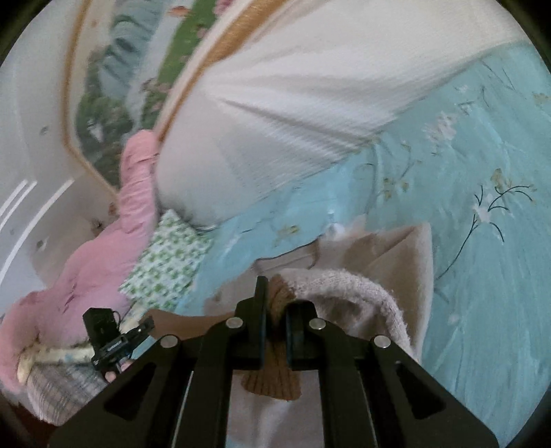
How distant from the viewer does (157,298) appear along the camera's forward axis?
62.2 cm

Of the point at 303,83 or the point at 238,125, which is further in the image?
the point at 238,125

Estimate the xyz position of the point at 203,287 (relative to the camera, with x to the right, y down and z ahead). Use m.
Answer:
(-0.221, 0.178, 0.635)

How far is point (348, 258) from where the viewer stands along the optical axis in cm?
31.2

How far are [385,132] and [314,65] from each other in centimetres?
21.1

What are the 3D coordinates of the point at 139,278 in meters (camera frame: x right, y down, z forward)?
(-0.448, 0.159, 0.610)

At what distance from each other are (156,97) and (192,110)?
1.271 ft

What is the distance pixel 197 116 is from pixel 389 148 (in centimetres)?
47.5

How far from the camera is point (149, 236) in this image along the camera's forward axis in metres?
0.663

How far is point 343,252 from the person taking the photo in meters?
0.331

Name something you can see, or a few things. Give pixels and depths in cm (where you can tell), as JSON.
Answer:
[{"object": "sweater", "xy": [396, 262]}, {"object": "pink quilt", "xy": [103, 262], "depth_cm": 56.2}]

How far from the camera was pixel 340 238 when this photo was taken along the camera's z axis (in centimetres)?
37.0

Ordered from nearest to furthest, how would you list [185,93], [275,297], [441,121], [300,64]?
[275,297]
[441,121]
[300,64]
[185,93]

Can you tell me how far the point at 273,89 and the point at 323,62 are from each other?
13.1cm

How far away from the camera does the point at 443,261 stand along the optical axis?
20.2cm

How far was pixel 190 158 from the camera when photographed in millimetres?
575

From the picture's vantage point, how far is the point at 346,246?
0.331 m

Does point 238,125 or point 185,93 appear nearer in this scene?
point 238,125
